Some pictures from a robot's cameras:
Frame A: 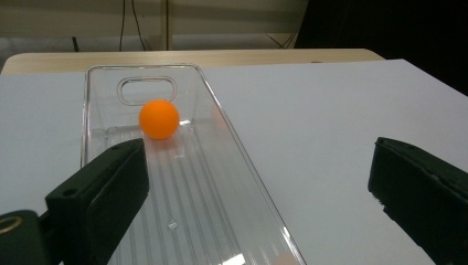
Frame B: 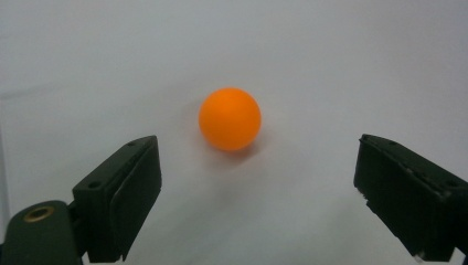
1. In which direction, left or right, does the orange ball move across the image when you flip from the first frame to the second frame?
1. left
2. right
2
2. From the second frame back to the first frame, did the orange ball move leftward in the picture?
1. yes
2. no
1
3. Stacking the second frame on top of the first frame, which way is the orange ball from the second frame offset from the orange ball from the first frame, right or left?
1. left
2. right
2
